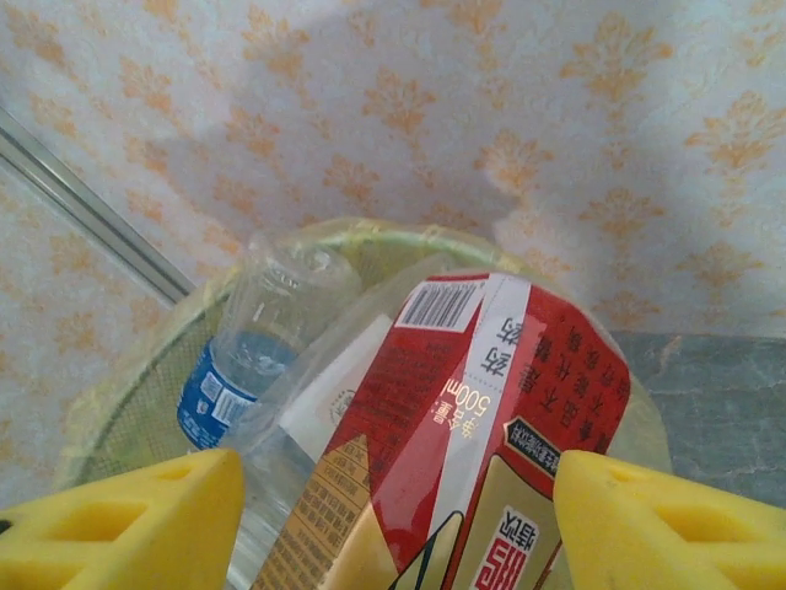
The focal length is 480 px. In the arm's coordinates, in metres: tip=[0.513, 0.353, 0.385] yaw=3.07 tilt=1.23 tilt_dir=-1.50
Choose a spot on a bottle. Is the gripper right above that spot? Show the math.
Bottle: pixel (292, 288)
Where the gripper would land: (439, 509)
Error right in the image ~ -0.078 m
Error up in the image ~ 0.124 m
Image right, in the arm's axes = (cos(yaw), sin(yaw)) = (cos(3.07), sin(3.07)) = (-0.997, 0.072)
Image up, in the arm's axes = (-sin(yaw), cos(yaw)) = (-0.072, -0.997)
Move = error right * image right + error up * image up = -0.078 * (-0.997, 0.072) + 0.124 * (-0.072, -0.997) = (0.069, -0.129) m
New position = tip + move = (0.513, 0.353) + (0.069, -0.129) = (0.582, 0.224) m
Distance to move = sqrt(0.069**2 + (-0.129)**2) = 0.146 m
Lined up (within 0.02 m)? 0.146 >= 0.02, so no
